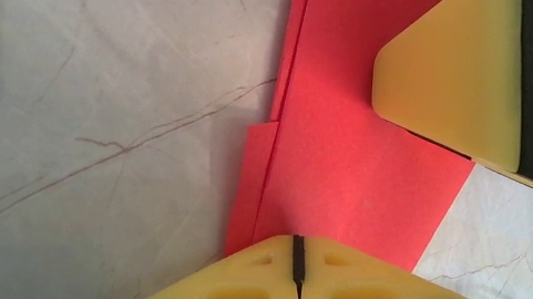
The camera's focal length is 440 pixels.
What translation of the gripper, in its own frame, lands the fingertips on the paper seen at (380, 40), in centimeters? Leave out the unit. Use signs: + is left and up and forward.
(-2.0, 3.8, 3.5)
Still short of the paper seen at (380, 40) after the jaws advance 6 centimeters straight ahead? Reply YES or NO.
NO
